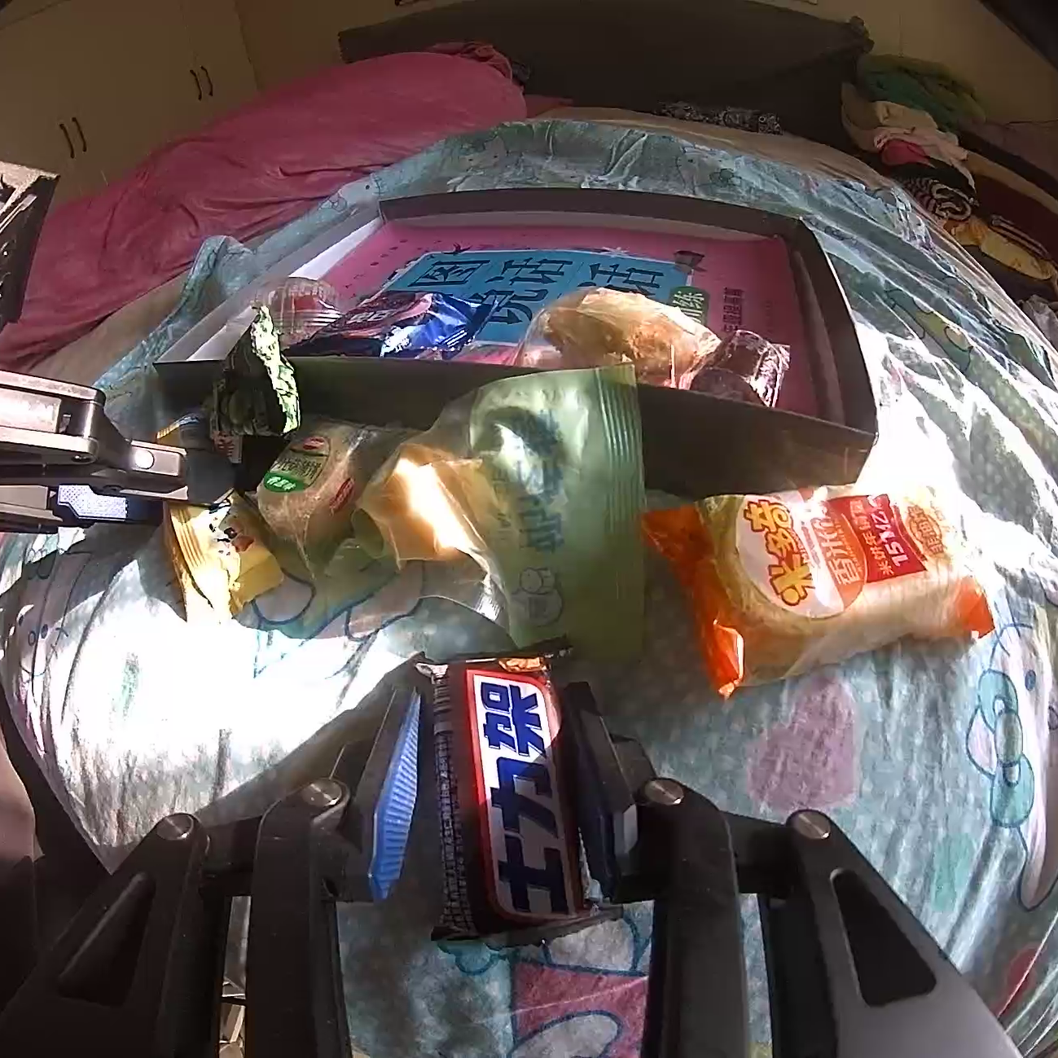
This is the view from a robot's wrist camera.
Is a gripper opening of 0.033m wide enough to fit around the pale green packet at [525, 479]?
=> No.
The location of the pale green packet at [525, 479]: how do I move the orange-and-white packet at [796, 581] there, using the camera's left/right, up/down and forward/back?
=> Left by 0.059m, then up by 0.025m, then forward by 0.027m.
